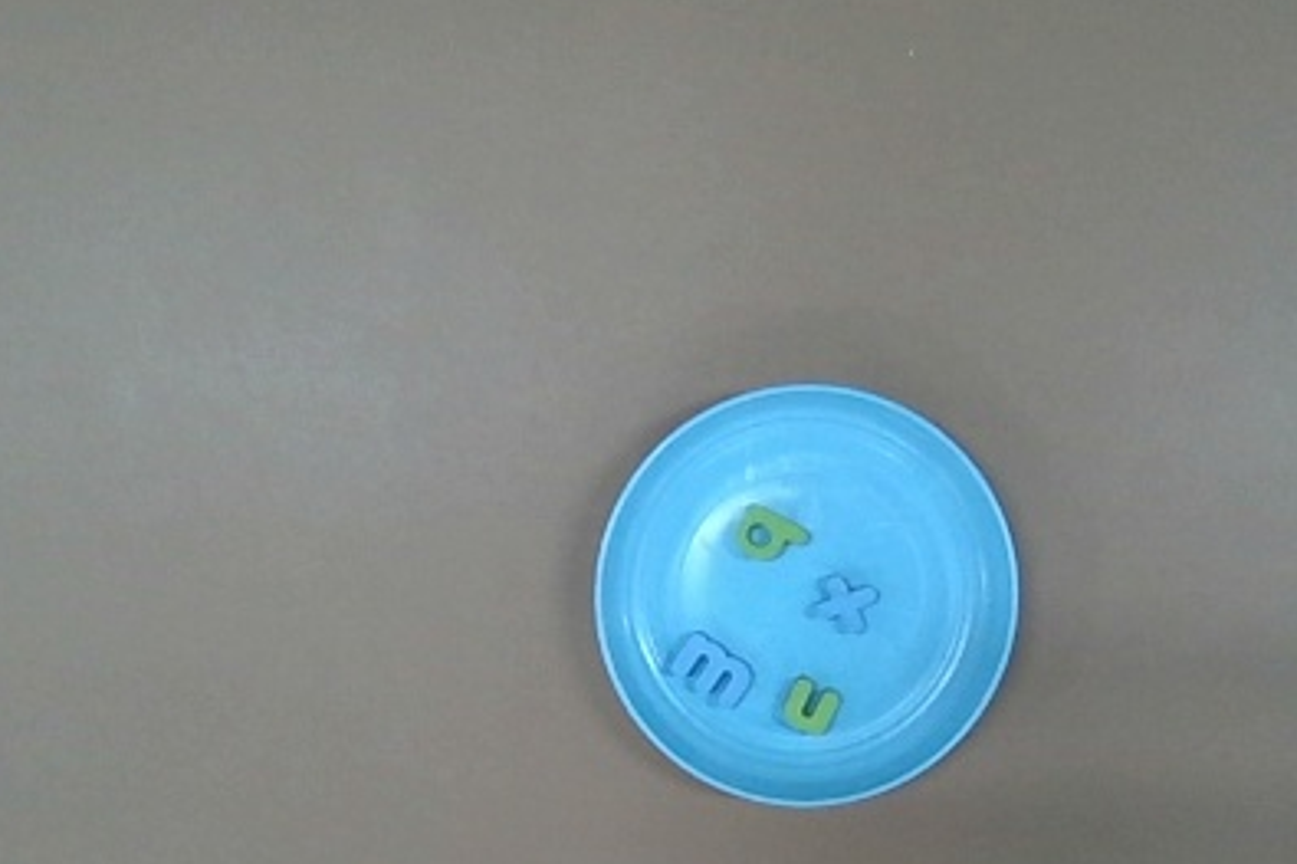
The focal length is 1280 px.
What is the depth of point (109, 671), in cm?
62.8
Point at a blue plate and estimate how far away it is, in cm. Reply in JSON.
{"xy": [937, 678], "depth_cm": 62.0}
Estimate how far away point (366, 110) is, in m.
0.599
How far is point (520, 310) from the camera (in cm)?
61.0
